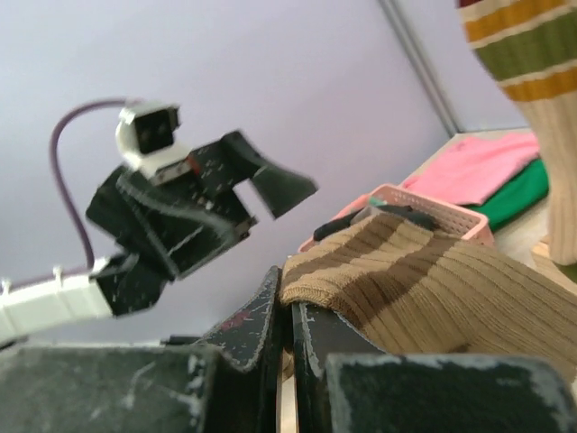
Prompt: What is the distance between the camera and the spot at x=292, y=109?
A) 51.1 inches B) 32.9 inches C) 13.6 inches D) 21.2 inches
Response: B)

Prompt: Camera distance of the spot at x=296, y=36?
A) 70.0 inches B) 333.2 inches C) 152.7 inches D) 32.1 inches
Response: D)

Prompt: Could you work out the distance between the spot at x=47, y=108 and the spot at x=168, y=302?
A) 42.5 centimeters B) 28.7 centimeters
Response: A)

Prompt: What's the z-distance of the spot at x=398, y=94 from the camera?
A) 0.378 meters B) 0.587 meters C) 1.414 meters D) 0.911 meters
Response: D)

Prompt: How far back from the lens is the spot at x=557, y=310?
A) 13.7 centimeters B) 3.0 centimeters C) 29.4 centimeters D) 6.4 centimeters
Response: A)

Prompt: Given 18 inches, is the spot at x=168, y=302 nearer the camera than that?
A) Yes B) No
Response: B)

